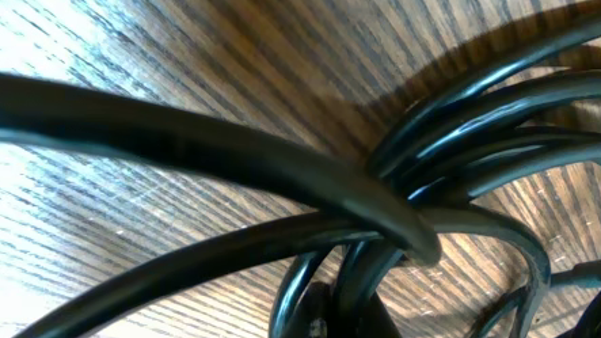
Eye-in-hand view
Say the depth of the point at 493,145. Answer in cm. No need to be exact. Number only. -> 8
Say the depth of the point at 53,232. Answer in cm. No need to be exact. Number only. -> 9
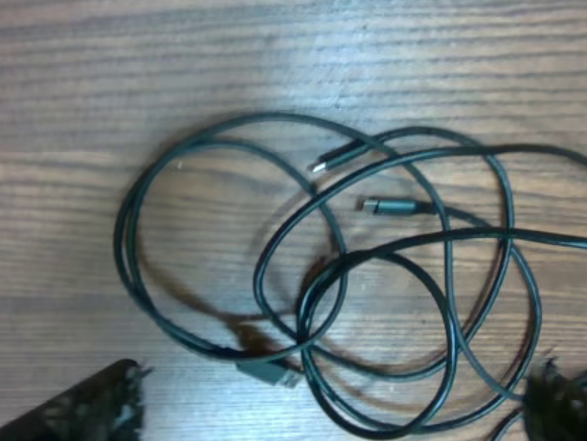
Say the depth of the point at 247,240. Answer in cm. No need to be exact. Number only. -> 24
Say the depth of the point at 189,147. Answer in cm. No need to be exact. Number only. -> 23
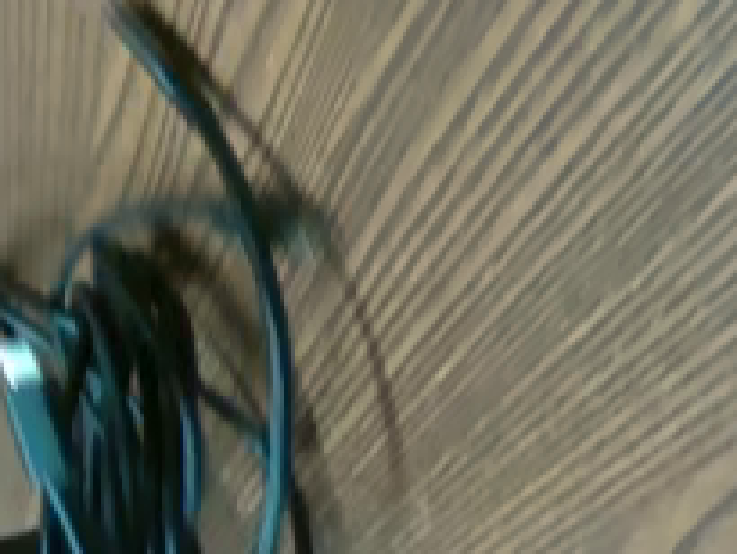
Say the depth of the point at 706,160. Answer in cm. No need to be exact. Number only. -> 16
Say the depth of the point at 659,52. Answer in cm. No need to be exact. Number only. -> 16
